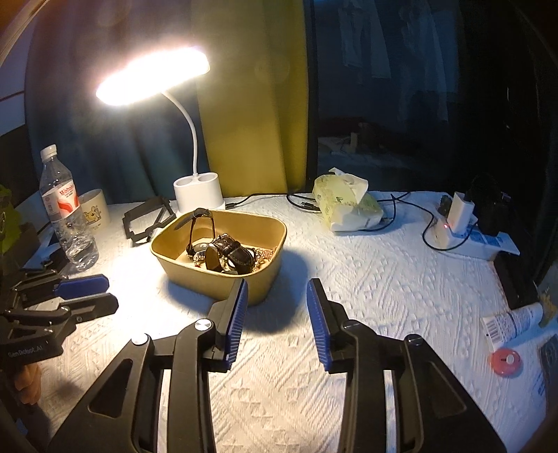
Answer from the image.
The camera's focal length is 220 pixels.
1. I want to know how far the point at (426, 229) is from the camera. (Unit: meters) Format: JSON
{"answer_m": 0.322}
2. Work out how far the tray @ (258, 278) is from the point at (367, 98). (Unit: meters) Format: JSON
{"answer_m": 0.456}
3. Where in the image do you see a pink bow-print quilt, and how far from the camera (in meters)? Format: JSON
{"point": null, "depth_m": null}
